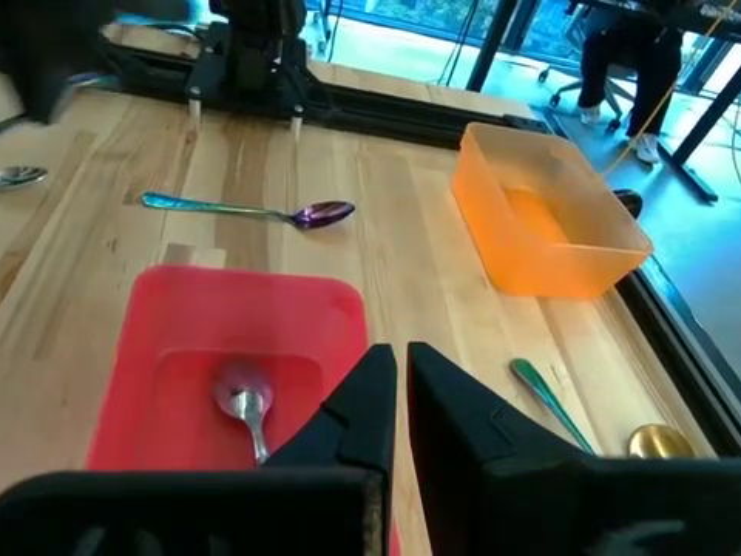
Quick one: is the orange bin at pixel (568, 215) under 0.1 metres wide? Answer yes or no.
no
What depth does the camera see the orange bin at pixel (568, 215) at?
0.523 metres
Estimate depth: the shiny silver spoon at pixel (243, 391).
0.303 metres
